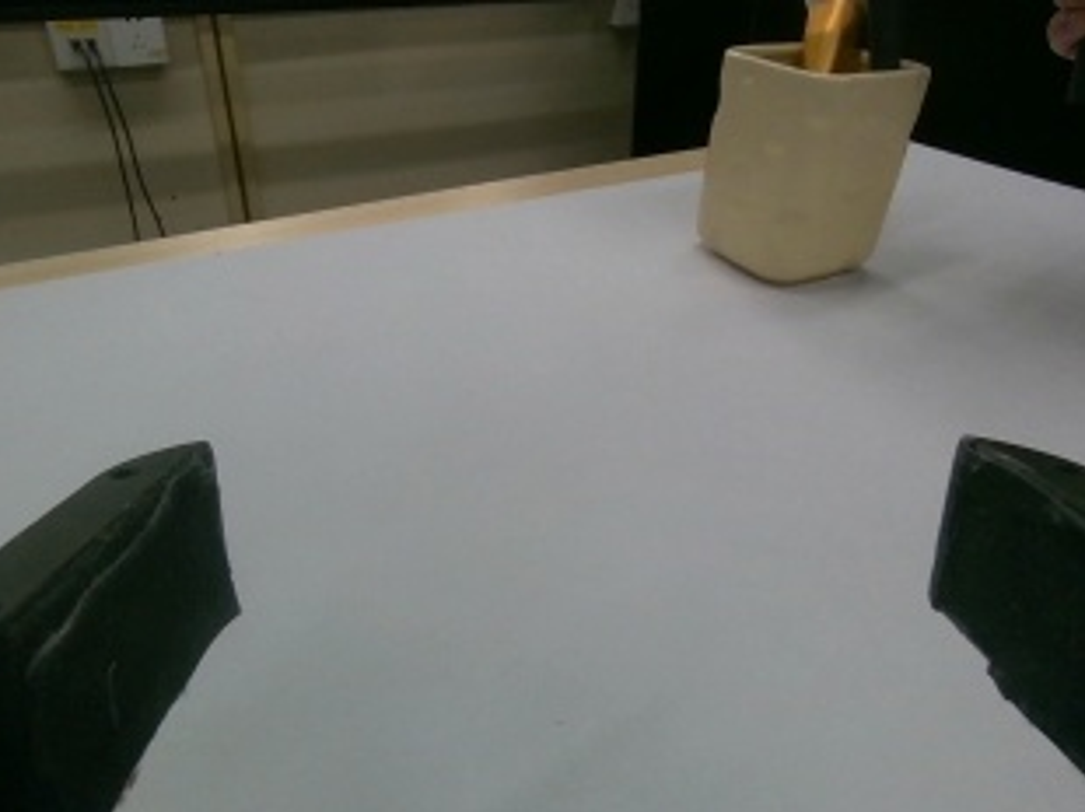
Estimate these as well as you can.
The true width of the cream square ceramic cup is 4 in.
The camera is separated from the cream square ceramic cup by 14 in.
